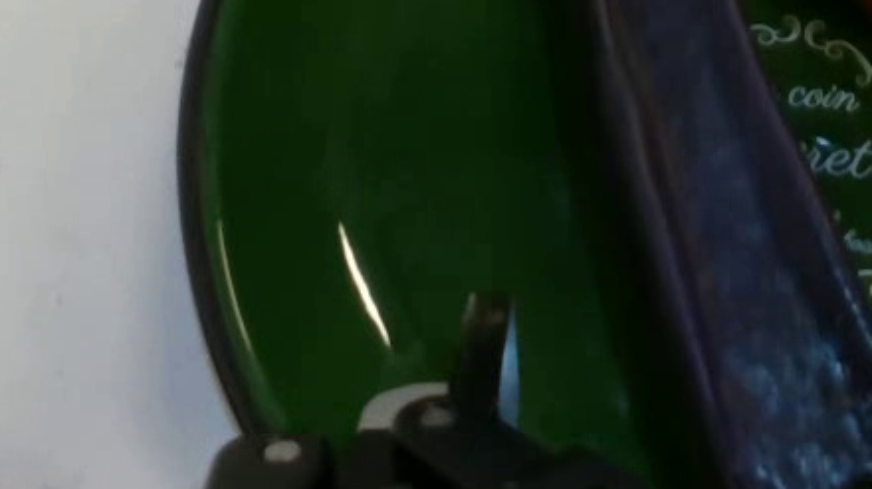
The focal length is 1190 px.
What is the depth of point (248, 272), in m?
0.22
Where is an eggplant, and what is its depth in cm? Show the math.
Location: (799, 408)
Edges: (602, 126), (761, 70)
Size in the image = √((761 − 602)² + (126 − 70)²) = 169 px
True size ≈ 3.1 cm
Depth = focal length × true size / size in the image = 1190 × 3.1 / 169 = 21.8 cm
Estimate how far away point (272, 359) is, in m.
0.21
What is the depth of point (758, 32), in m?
0.26
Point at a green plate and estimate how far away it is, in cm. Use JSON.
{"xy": [389, 137], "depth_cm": 24.6}
